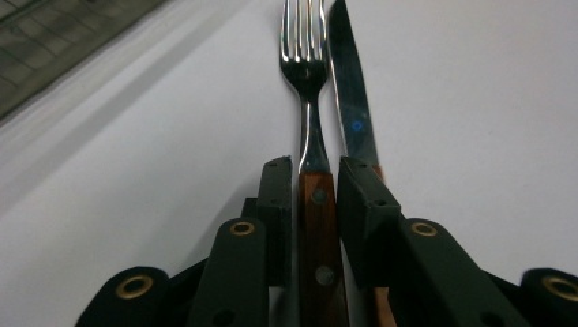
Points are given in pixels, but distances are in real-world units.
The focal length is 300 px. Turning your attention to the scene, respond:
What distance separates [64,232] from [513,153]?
0.185 m

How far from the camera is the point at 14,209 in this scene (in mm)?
106

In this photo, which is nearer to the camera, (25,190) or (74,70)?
(25,190)

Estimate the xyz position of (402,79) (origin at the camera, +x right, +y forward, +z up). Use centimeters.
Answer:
(5.6, 14.6, 4.2)

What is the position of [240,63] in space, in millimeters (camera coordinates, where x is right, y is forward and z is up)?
(-23, 143, 48)

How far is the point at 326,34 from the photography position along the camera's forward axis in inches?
5.96

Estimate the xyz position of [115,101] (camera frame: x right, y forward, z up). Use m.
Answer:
(-0.076, 0.128, 0.027)

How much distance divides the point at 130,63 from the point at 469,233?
164 millimetres

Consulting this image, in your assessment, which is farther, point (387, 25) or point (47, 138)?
point (387, 25)

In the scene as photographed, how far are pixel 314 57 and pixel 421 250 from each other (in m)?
0.109

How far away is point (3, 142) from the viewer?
11.6 centimetres

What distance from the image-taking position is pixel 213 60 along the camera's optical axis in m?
0.142

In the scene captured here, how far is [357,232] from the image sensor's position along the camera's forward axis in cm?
7.6

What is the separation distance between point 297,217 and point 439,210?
2.45 inches

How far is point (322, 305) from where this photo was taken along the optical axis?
79 millimetres

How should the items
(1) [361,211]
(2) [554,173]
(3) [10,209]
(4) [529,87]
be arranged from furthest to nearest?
(4) [529,87] > (2) [554,173] > (3) [10,209] > (1) [361,211]

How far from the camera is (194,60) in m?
0.141

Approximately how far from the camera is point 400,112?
137 mm

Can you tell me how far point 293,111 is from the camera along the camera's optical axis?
5.23 inches

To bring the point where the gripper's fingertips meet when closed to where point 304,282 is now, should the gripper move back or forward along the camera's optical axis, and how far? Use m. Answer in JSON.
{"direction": "back", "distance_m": 0.032}

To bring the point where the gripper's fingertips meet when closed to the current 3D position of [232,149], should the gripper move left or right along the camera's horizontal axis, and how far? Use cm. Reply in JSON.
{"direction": "left", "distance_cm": 3.3}

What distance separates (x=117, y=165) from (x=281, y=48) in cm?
9.2

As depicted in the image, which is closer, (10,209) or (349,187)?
(349,187)

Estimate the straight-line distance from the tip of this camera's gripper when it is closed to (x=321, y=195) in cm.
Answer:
2.0

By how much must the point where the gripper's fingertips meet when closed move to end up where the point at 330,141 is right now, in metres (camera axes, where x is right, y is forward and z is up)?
(0.008, 0.015, 0.017)

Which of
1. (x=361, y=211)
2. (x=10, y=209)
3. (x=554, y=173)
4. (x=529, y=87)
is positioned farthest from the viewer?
(x=529, y=87)
